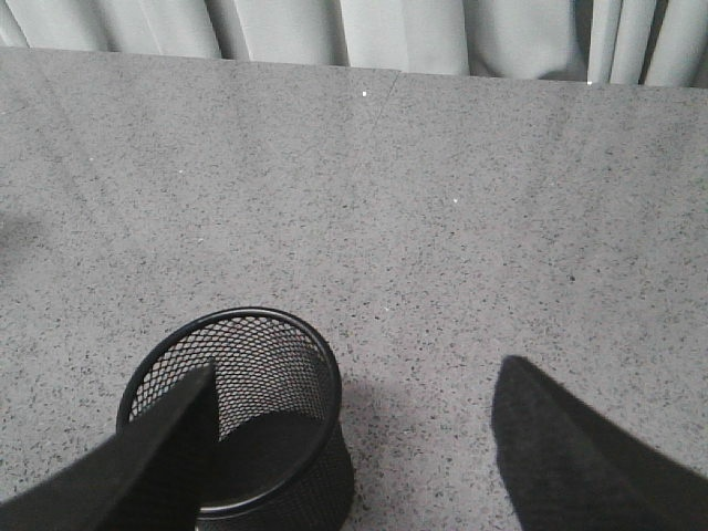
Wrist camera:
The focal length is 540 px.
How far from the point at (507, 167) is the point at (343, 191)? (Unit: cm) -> 13.8 cm
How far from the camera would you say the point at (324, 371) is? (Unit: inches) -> 9.1 in
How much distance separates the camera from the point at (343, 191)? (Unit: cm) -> 45.3 cm
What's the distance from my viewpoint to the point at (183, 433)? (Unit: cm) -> 9.0 cm
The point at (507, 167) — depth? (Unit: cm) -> 45.3 cm
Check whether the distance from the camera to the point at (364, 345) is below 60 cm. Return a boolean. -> true
